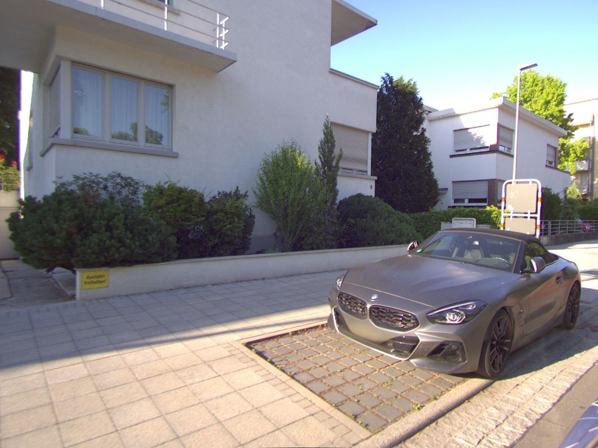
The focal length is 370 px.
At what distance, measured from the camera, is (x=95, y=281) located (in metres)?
5.44

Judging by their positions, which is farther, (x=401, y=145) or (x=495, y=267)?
(x=401, y=145)

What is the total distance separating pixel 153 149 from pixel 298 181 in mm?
3464

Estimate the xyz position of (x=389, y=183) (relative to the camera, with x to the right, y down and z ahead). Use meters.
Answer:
(4.28, -1.83, 17.49)

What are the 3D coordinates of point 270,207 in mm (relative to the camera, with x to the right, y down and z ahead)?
(-729, -415, 9531)

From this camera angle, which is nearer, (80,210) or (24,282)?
(80,210)

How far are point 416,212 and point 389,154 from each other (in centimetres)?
299

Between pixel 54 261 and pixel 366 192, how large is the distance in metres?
10.2

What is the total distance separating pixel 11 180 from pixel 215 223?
44.4 feet

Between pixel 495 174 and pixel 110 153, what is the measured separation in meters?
19.9

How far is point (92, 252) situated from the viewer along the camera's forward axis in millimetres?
5217

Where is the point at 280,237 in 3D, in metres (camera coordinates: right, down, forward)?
(-0.54, 0.38, 11.01)

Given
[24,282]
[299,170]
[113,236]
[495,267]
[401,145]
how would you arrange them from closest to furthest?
[495,267] → [113,236] → [24,282] → [299,170] → [401,145]

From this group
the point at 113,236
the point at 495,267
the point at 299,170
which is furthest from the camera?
the point at 299,170

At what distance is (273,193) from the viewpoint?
9.28 meters

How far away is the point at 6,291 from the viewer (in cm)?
572

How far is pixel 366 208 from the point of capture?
11.4 m

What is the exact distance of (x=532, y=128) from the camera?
23706 millimetres

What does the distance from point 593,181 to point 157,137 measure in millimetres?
51730

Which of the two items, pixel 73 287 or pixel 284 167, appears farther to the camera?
pixel 284 167

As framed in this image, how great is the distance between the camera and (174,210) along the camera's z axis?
7.17 m

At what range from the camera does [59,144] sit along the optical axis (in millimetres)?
7572

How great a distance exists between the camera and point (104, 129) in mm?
8228
